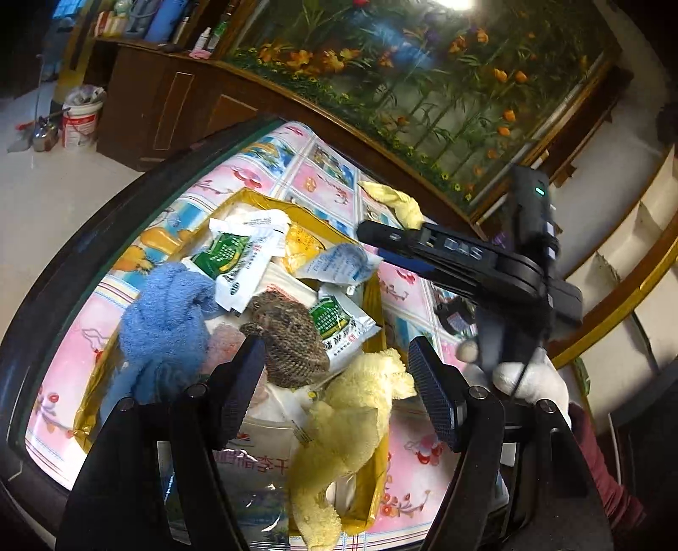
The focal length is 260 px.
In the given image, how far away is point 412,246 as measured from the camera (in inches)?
5.96

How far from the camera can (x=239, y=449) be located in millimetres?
105

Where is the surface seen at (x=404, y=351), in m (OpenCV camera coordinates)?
(0.087, 0.093, 0.316)

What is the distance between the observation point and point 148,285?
0.393ft

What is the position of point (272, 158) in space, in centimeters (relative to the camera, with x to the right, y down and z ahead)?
(-11.0, -20.6, 41.0)

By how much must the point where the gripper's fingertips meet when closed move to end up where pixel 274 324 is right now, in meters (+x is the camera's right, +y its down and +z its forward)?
(-0.036, -0.007, 0.022)

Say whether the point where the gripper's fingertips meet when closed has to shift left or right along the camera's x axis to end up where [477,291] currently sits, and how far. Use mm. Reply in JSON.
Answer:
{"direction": "right", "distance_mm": 96}

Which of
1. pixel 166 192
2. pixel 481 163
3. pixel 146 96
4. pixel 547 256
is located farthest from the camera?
pixel 481 163

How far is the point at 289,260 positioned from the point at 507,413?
0.228 meters

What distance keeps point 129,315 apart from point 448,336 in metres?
0.430

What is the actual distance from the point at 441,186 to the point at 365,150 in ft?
1.730

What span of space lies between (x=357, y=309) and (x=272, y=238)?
9.7 centimetres

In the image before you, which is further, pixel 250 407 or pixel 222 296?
pixel 222 296

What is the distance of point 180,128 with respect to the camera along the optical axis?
1109mm

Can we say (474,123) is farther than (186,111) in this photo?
Yes

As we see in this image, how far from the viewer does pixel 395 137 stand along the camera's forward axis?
4.164 ft

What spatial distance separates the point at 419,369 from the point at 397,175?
55.42 inches

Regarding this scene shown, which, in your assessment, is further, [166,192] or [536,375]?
[166,192]

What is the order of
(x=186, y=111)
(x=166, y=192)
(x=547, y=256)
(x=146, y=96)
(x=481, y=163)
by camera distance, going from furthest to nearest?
1. (x=481, y=163)
2. (x=186, y=111)
3. (x=146, y=96)
4. (x=166, y=192)
5. (x=547, y=256)

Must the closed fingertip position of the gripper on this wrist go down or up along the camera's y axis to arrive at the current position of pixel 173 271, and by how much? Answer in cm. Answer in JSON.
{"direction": "up", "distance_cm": 3.8}

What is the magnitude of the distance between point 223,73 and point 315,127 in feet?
1.943

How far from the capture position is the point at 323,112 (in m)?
1.117

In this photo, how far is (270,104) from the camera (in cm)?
108.0

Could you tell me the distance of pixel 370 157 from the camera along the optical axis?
4.191 feet

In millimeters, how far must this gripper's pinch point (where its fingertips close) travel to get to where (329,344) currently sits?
71

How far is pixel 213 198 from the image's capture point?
27.5cm

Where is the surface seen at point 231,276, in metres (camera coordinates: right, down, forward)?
(-0.078, -0.001, 0.185)
